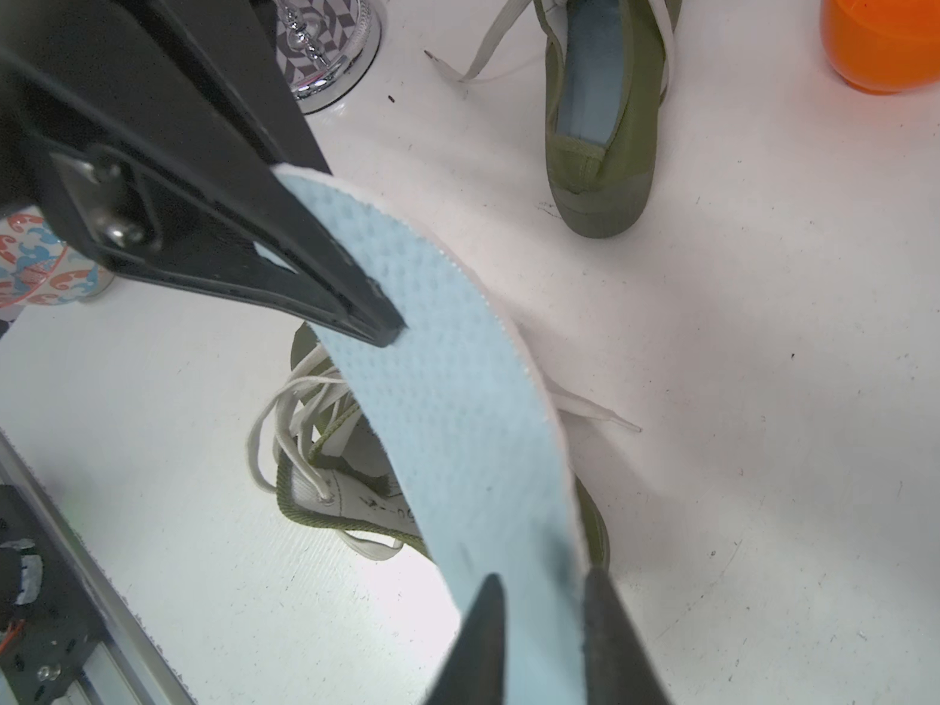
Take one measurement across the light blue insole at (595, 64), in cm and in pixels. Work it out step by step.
Real size ≈ 3.7 cm
Opposite edges: (566, 62), (623, 67)
Size in the image = √((623 - 566)² + (67 - 62)²) = 57 px
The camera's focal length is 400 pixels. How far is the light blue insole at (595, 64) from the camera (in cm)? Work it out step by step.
Distance = focal length × real size / size in the image = 400 × 3.7 / 57 = 26.0 cm
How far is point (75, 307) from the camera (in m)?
0.418
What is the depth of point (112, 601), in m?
0.309
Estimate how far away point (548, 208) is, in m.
0.301
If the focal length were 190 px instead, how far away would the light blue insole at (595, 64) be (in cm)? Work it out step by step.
Distance = focal length × real size / size in the image = 190 × 3.7 / 57 = 12.3 cm
